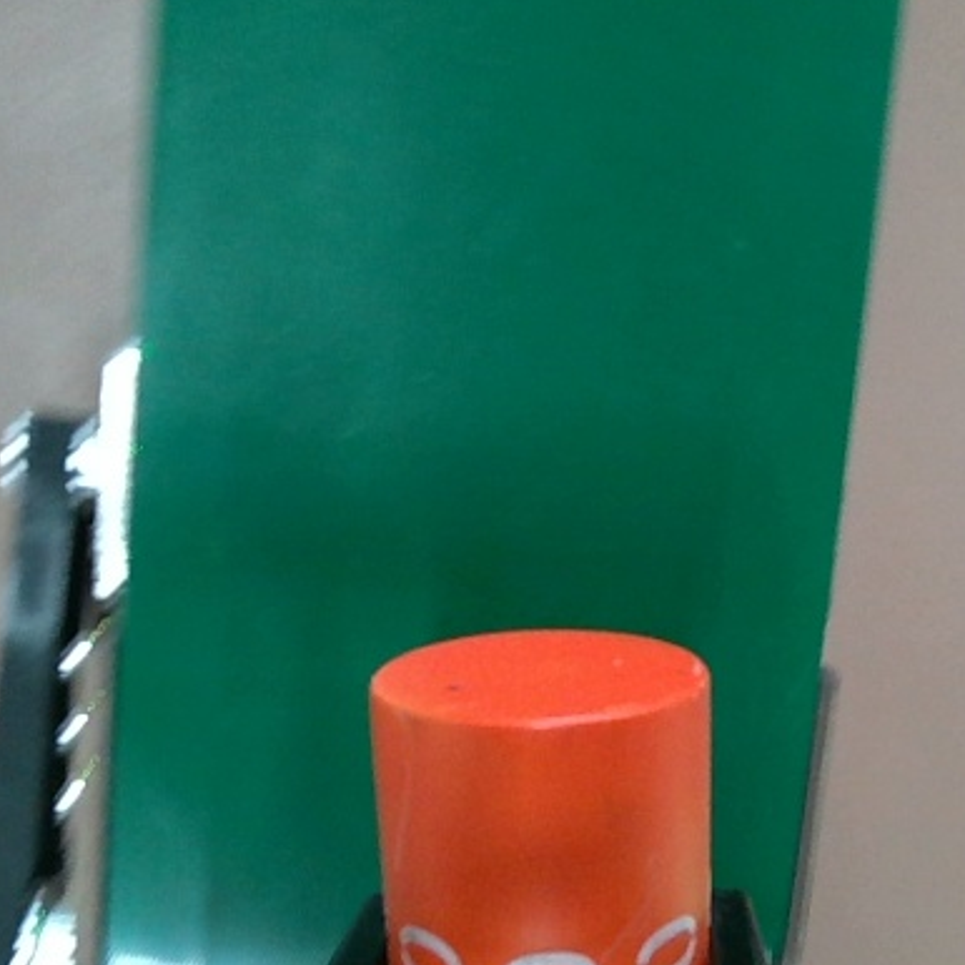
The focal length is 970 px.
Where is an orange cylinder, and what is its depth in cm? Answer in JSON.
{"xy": [540, 845], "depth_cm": 11.6}
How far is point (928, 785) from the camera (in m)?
0.325
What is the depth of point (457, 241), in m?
0.192
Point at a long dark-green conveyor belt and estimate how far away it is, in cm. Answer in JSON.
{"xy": [512, 344], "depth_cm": 19.8}
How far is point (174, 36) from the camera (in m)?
0.174
